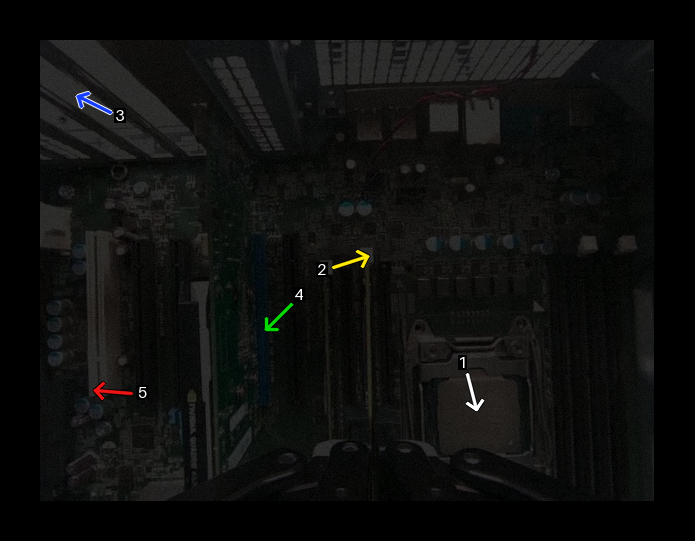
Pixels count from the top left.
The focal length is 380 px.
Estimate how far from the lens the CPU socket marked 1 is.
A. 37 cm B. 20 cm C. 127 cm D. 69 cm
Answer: B.
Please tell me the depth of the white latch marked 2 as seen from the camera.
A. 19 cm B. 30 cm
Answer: A.
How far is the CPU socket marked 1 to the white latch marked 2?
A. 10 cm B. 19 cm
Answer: A.
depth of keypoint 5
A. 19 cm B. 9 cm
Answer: A.
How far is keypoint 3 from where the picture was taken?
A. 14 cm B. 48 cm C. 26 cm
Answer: A.
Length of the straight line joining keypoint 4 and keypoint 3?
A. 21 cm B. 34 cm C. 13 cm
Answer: C.
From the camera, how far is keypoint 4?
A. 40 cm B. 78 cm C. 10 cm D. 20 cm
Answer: D.
